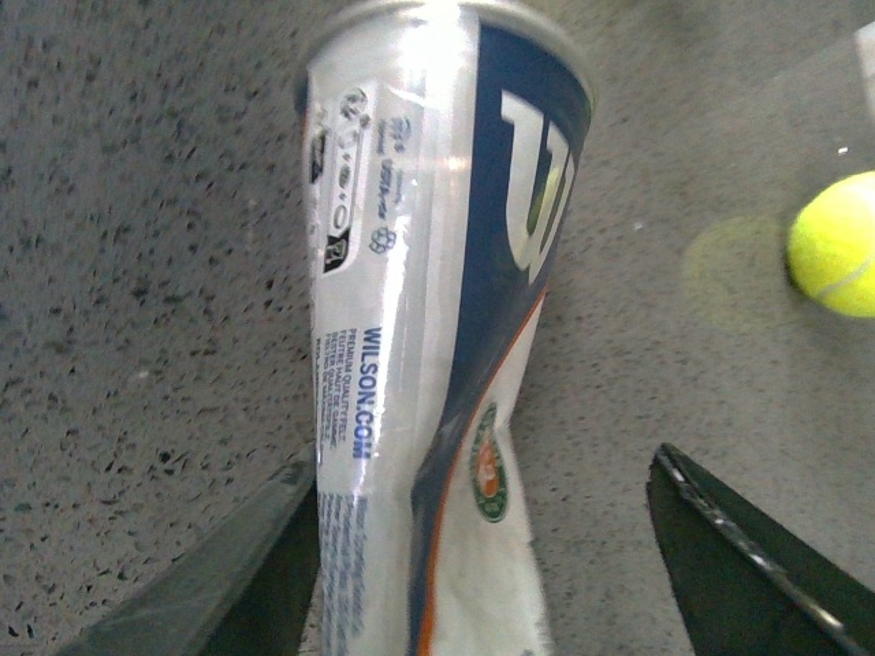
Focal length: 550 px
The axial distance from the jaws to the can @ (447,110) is 1.5 cm.
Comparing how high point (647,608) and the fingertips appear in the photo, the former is lower.
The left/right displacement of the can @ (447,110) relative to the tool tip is 0.6 cm to the left.
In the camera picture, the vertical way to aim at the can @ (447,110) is up.
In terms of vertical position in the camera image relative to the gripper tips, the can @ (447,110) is further up.
